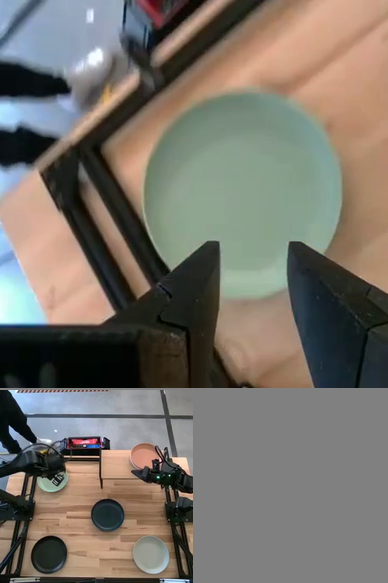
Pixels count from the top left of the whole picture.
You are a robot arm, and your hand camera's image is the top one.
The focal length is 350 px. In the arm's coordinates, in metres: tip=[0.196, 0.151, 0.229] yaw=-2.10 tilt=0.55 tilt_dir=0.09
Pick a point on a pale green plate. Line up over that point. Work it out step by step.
Pale green plate: at (244, 183)
Going straight down, the gripper lands at: (322, 238)
Offset right in the image ~ -0.077 m
Offset up in the image ~ 0.057 m
Image right, in the arm's axes = (cos(yaw), sin(yaw)) = (cos(-2.10), sin(-2.10)) = (-0.505, -0.863)
Image up, in the arm's axes = (-sin(yaw), cos(yaw)) = (0.863, -0.505)
Move = offset right * image right + offset up * image up = -0.077 * (-0.505, -0.863) + 0.057 * (0.863, -0.505) = (0.088, 0.038) m
Goal = tip + move = (0.196, 0.151) + (0.088, 0.038) = (0.284, 0.189) m
Distance to move = sqrt(0.088**2 + 0.038**2) = 0.096 m
Lined up before moving (within 0.02 m)? 0.096 >= 0.02, so no
